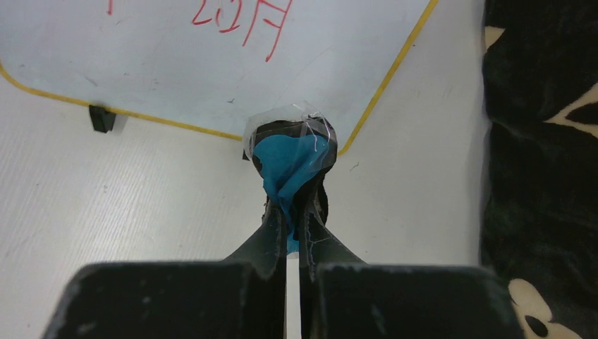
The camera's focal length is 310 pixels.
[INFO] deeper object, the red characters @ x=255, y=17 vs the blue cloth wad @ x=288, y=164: The red characters
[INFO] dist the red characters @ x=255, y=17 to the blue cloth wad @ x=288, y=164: 18.2 cm
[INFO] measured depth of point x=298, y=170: 12.2 cm
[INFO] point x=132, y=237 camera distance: 33.9 cm
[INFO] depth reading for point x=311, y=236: 9.6 cm
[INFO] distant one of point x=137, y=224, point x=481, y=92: Point x=481, y=92
